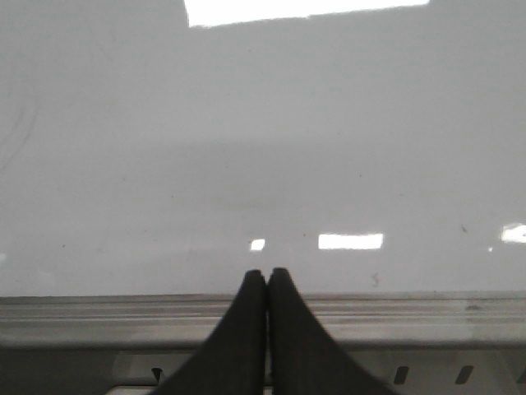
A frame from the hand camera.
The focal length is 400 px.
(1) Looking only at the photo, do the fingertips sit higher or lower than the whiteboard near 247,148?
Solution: lower
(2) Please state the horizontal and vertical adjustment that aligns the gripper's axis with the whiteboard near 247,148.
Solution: 0.8 centimetres to the left / 2.8 centimetres up
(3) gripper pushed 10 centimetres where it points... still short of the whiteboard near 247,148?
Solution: no
